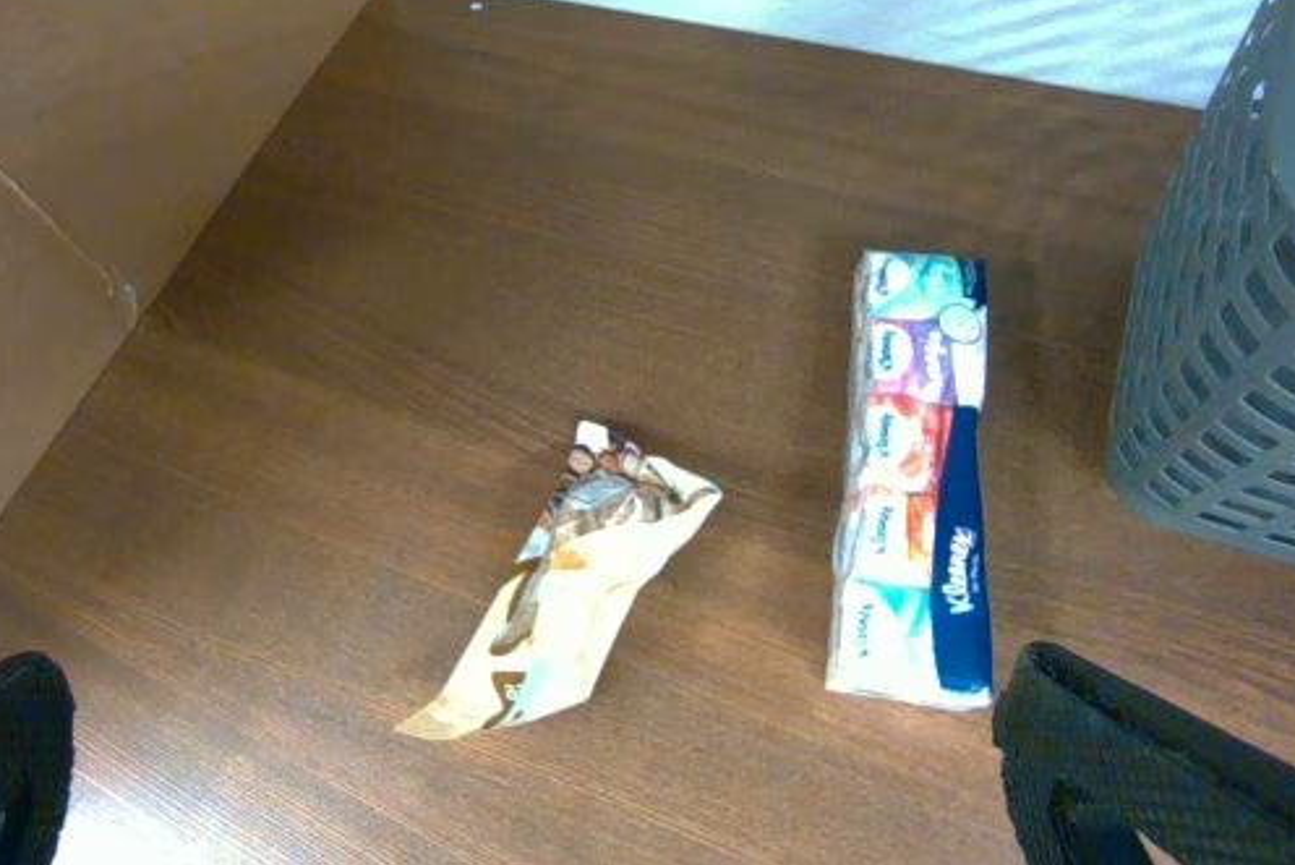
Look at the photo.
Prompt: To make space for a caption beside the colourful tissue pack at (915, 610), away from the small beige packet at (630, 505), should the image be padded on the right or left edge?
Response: right

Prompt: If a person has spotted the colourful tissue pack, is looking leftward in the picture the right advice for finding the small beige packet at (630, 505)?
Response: yes

